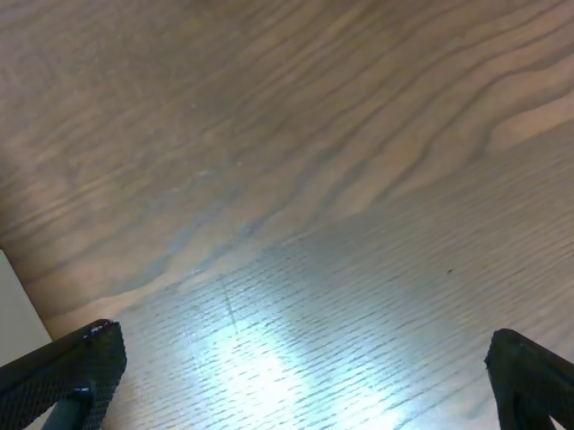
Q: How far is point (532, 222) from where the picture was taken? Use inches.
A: About 9.9 in
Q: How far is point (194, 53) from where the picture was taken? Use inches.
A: About 9.4 in
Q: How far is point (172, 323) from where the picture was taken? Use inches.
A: About 10.7 in
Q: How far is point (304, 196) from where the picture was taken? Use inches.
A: About 10.0 in
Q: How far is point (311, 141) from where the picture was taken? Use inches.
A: About 9.7 in
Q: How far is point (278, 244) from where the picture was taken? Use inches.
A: About 10.2 in
